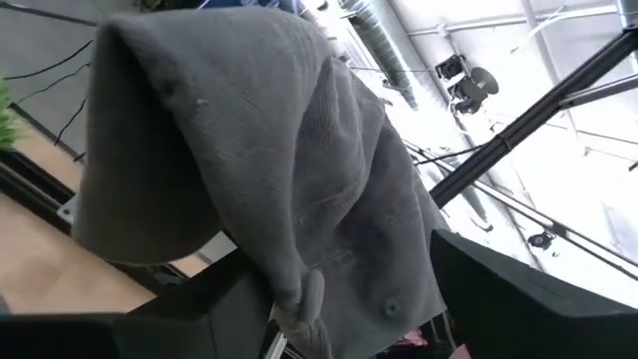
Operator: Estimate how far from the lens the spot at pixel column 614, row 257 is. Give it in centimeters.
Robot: 264.0cm
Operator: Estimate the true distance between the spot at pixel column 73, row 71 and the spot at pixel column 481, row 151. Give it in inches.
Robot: 130.2in
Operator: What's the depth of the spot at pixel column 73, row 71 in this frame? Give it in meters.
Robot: 2.708m
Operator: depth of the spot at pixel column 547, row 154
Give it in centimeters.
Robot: 350.9cm
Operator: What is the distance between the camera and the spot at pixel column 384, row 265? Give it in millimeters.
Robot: 125mm
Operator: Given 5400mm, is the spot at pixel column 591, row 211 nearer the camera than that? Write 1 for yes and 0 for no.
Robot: 1
